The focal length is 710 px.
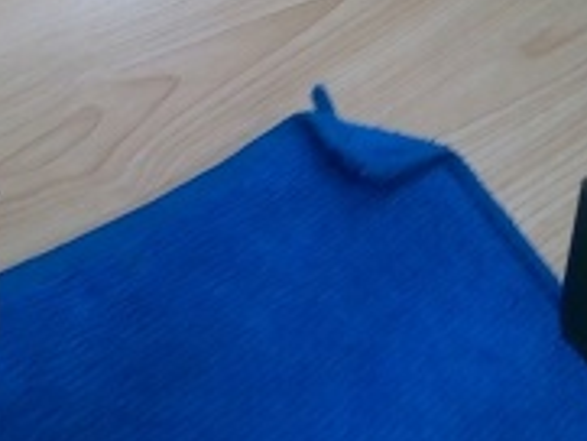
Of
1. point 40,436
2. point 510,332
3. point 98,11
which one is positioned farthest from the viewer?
point 98,11

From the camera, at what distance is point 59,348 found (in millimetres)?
151

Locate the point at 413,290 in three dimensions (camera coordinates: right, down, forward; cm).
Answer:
(2.9, 1.7, 18.3)

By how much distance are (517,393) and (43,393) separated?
0.357 feet

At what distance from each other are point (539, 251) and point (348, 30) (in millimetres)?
90

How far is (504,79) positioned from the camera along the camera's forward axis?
0.235 meters

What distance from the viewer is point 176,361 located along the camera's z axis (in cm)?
15.8

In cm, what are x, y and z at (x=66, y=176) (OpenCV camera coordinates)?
(-5.9, -1.1, 17.8)

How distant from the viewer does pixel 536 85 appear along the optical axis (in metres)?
0.236

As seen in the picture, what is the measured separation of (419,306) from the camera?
0.181 meters

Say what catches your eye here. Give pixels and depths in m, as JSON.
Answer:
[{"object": "cloth", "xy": [277, 403], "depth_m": 0.160}]

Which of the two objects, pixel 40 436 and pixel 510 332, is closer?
pixel 40 436

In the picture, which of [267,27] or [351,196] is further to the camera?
[267,27]

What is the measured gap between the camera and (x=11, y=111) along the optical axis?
18.4 centimetres

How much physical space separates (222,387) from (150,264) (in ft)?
0.110

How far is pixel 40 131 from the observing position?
0.183 m

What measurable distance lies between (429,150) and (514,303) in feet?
0.145

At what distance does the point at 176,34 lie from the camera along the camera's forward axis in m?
0.213
